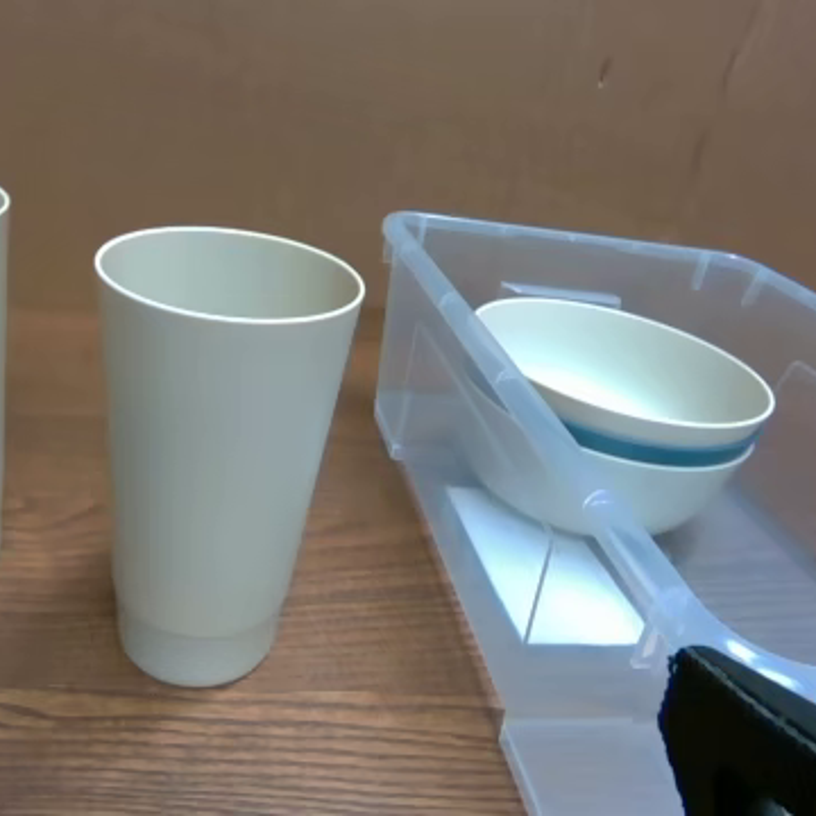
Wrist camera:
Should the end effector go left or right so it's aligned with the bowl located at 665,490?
Right
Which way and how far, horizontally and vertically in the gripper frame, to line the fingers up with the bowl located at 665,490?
Right 0.181 meters, then down 0.128 meters
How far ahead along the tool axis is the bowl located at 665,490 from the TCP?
0.246 meters
